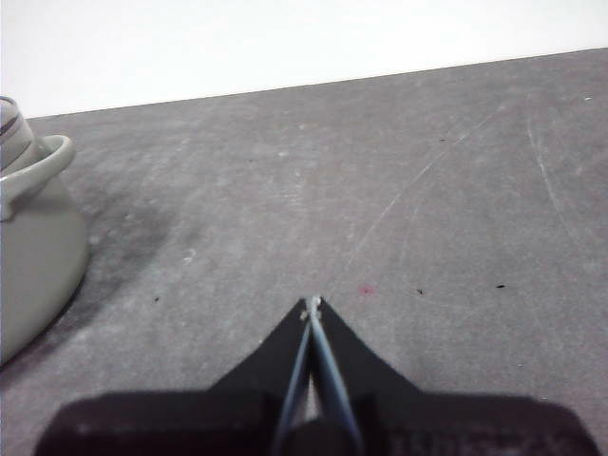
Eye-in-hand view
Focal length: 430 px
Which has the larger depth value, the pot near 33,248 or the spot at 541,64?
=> the spot at 541,64
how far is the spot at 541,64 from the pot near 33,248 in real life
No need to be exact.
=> roughly 70 cm
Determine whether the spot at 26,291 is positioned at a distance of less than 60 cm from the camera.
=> yes
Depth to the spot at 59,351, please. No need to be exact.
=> roughly 30 cm
